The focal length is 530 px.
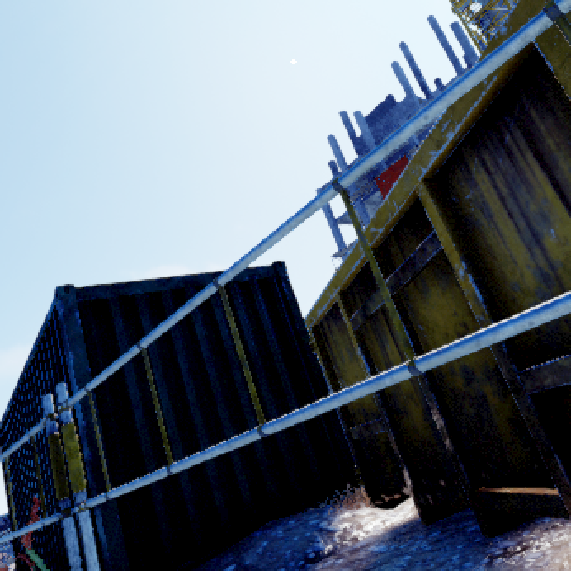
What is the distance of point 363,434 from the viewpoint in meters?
4.16

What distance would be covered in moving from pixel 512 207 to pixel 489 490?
1438mm

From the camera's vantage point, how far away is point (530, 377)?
2.04 metres

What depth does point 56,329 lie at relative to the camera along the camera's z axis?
16.1 feet

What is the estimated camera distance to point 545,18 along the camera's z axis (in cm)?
96

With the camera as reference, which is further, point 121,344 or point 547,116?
point 121,344

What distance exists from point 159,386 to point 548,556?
3.47 m

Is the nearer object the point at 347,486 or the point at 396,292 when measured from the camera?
the point at 396,292

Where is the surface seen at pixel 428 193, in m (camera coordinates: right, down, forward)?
(0.64, -0.42, 2.33)

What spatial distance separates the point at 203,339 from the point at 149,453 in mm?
1158

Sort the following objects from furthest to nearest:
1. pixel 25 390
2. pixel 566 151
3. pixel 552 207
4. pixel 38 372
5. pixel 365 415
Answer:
pixel 25 390 → pixel 38 372 → pixel 365 415 → pixel 552 207 → pixel 566 151

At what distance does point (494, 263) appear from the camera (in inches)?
83.6

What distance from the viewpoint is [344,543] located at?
376 centimetres

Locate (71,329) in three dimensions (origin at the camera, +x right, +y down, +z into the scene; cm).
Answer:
(-183, 35, 462)

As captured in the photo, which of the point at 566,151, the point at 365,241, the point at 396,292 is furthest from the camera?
the point at 396,292

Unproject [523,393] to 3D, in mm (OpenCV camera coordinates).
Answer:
(932, 411, 2090)

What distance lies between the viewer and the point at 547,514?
219 cm

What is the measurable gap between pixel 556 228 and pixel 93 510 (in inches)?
165

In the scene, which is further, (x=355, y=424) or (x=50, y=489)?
(x=50, y=489)

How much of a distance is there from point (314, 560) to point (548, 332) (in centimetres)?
248

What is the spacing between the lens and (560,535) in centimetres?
238

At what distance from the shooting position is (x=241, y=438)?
5.71ft

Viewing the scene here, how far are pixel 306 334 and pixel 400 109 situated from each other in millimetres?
50922
